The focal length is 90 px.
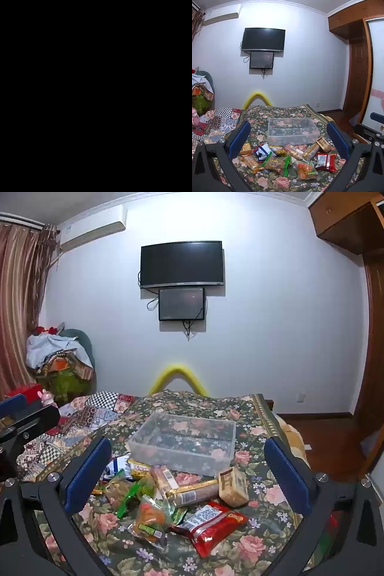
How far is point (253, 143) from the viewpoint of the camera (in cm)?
39.5

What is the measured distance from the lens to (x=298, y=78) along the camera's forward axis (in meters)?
1.69

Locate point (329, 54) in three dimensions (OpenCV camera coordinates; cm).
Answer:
(92.7, -92.9, 173.2)

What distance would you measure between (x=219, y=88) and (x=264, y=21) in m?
1.47

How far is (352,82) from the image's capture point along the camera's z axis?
1838mm

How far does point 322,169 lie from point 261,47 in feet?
5.26

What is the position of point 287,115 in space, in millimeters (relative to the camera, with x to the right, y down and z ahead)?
(-4, 162, 747)

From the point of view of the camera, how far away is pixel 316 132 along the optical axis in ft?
1.39

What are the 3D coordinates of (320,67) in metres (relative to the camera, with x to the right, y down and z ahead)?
(0.668, -0.586, 1.754)

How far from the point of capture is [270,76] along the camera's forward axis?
154.2cm

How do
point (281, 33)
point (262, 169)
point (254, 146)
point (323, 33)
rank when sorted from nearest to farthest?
point (262, 169), point (254, 146), point (281, 33), point (323, 33)

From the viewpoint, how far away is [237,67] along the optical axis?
134.1 centimetres

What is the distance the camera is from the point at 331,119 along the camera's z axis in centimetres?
64.2

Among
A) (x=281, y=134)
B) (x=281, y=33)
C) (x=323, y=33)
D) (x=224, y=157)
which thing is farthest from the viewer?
(x=323, y=33)

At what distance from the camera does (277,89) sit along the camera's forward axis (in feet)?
5.36

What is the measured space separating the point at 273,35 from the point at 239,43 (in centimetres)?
61.0

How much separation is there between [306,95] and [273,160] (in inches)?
64.76

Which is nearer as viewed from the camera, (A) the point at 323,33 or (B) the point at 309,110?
(B) the point at 309,110

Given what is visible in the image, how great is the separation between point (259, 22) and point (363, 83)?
245.0 centimetres

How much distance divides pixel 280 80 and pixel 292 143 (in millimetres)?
1321

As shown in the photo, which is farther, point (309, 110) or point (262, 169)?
point (309, 110)

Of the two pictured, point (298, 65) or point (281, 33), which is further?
point (298, 65)

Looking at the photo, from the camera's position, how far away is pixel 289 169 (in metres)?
0.27
